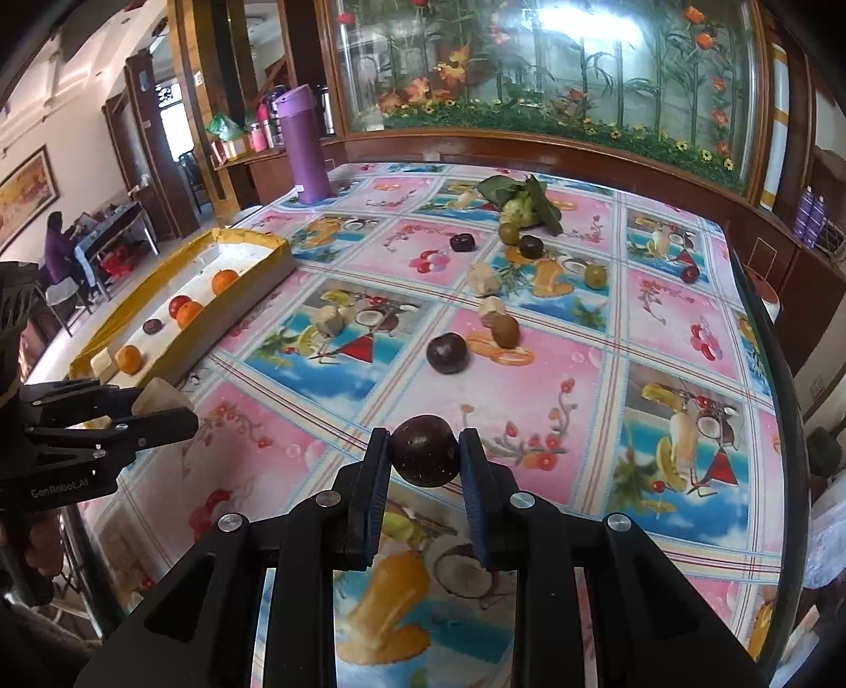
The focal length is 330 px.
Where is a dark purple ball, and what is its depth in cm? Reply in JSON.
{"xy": [447, 353], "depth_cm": 21.5}
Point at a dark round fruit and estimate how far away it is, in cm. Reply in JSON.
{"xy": [424, 450], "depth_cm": 10.8}
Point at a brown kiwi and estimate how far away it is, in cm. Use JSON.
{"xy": [505, 331], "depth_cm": 22.1}
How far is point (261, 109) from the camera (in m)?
1.394
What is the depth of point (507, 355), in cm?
23.1
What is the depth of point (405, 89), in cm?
103.5
